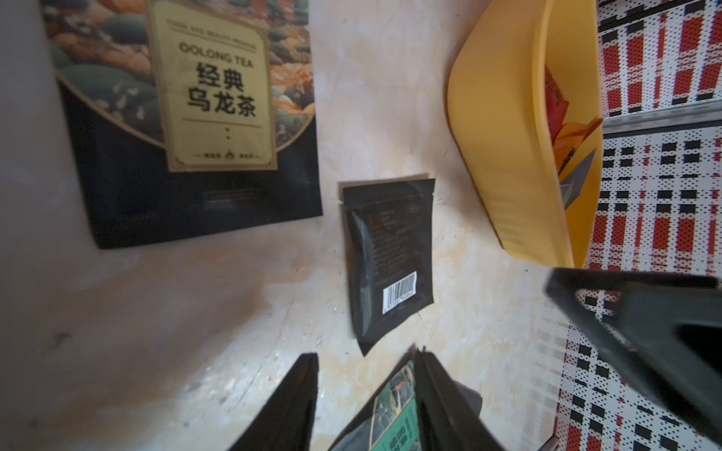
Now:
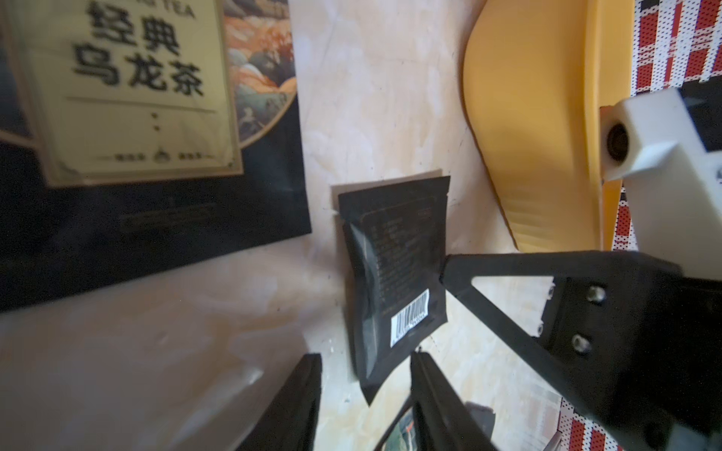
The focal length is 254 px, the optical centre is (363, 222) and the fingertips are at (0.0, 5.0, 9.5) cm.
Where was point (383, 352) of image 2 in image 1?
[376, 317]
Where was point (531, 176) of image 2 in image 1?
[504, 181]
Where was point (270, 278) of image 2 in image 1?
[293, 246]
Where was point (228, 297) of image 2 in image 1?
[263, 256]
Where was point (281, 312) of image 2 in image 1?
[299, 272]
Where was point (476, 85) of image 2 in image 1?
[457, 106]
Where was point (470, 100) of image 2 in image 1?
[453, 118]
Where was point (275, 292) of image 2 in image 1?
[296, 257]
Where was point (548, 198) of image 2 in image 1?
[519, 200]
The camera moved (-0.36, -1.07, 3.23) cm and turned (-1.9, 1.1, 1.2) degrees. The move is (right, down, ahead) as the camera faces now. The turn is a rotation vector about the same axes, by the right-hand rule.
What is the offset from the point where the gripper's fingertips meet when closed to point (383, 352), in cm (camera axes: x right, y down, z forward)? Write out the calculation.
Same point in image 1: (376, 317)
Lens distortion: small
With the camera's turn undone = (376, 317) rotated by (1.9, -1.1, -1.2) degrees = (373, 307)
Parallax in y = 307 - 352 = -45 px
Pixels from centre = 307 - 222 = 85 px
Depth = (focal length · move down - pixels from centre · move ahead) / parallax = (254 · (-1.07) - 85 · 3.23) / (-45) = (-271.78 - 274.55) / (-45) = -546.33 / (-45) = 12.1 cm
Right of the camera ≈ 0.9 cm
Down from the camera ≈ 5.9 cm
From the fingertips = (right, down, depth) - fingertips = (0.9, 5.9, 12.1) - (0.0, 5.0, 9.5) = (0.9, 0.9, 2.6) cm
If I closed now, would that point be between the fingertips? no
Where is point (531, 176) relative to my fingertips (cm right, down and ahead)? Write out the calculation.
Same point in image 1: (504, 181)
Lens distortion: small
With the camera's turn undone = (504, 181) rotated by (1.9, -1.1, -1.2) degrees = (498, 170)
Parallax in x = 498 - 531 = -33 px
Pixels from centre = 498 - 363 = 135 px
Depth = (focal length · move right - pixels from centre · move ahead) / parallax = (254 · (-0.36) - 135 · 3.23) / (-33) = (-91.44 - 436.05) / (-33) = -527.49 / (-33) = 16.0 cm
Right of the camera = (x - centre x) · depth / focal length = (531 - 363) · 16.0 / 254 = 10.6 cm
Down from the camera = (y - centre y) · depth / focal length = (176 - 222) · 16.0 / 254 = -2.9 cm
From the fingertips = (right, down, depth) - fingertips = (10.6, -2.9, 16.0) - (0.0, 5.0, 9.5) = (10.6, -7.9, 6.5) cm
If I closed now, would that point be between the fingertips? no
